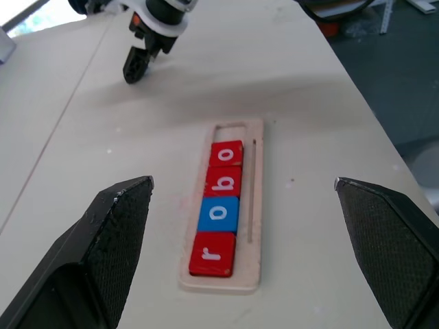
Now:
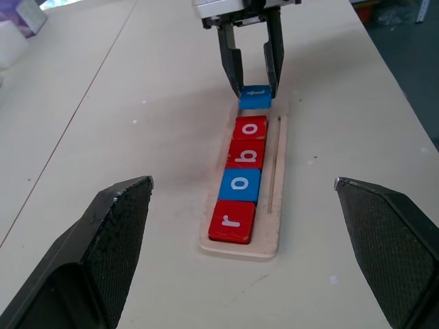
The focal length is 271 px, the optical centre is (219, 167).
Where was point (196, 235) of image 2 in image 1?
[176, 271]
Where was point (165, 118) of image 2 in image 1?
[140, 147]
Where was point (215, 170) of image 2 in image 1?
[192, 199]
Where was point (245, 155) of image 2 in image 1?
[222, 183]
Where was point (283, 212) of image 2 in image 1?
[263, 241]
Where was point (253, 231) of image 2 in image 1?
[234, 263]
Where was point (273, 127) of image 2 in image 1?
[249, 151]
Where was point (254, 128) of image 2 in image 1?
[229, 154]
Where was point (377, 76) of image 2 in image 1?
[346, 94]
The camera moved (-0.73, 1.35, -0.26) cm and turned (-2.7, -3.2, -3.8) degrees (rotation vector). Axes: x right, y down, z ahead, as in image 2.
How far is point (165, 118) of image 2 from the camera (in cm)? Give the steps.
In image 1: (140, 147)
Lens distortion: small
Without the rotation = (140, 147) rotated by (2.7, 3.2, 3.8) degrees = (158, 130)
Shift in y = 130 - 118 = 12 px
Pixels from centre = 130 - 167 = -37 px
Depth = (focal length × move down - pixels from centre × move ahead) / shift = (271 × 1.35 - (-37) × (-0.26)) / 12 = (365.85 - 9.62) / 12 = 356.23 / 12 = 29.7 cm
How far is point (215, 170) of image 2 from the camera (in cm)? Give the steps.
In image 1: (192, 199)
Lens distortion: small
Without the rotation = (192, 199) rotated by (2.7, 3.2, 3.8) degrees = (206, 185)
Shift in y = 185 - 170 = 15 px
Pixels from centre = 185 - 167 = 18 px
Depth = (focal length × move down - pixels from centre × move ahead) / shift = (271 × 1.35 - 18 × (-0.26)) / 15 = (365.85 - (-4.68)) / 15 = 370.53 / 15 = 24.7 cm
